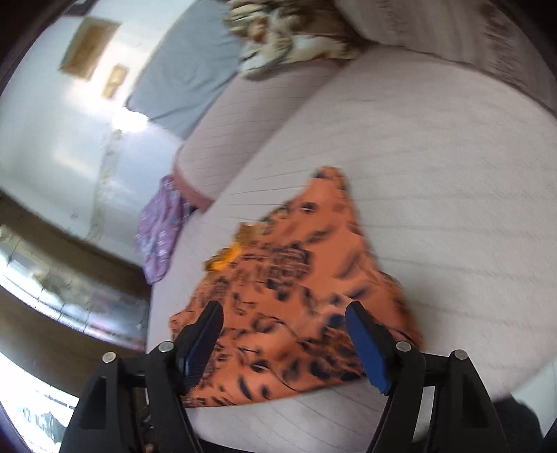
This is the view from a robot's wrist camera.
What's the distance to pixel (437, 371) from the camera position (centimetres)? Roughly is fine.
About 5 cm.
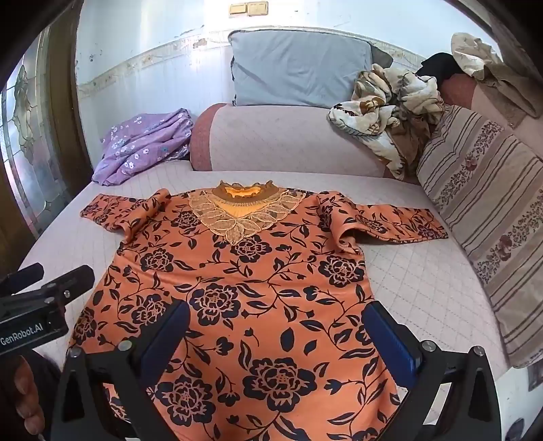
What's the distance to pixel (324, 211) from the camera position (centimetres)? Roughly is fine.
About 39 cm.
